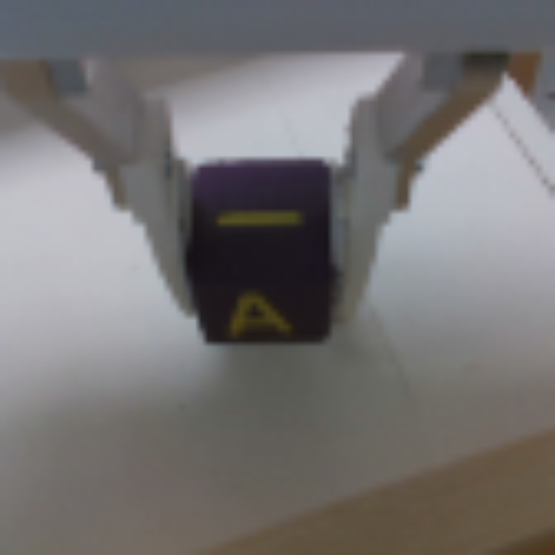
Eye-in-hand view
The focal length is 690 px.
**Question:** Depth to the purple cube seen at [267, 241], please. In metres, please.
**Answer:** Maybe 0.190 meters.

**Question:** Give me the depth of the point at [360, 393]. In metres, please.
**Answer:** The depth is 0.203 meters.

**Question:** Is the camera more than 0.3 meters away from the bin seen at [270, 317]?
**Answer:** The camera can't see the bin from here.

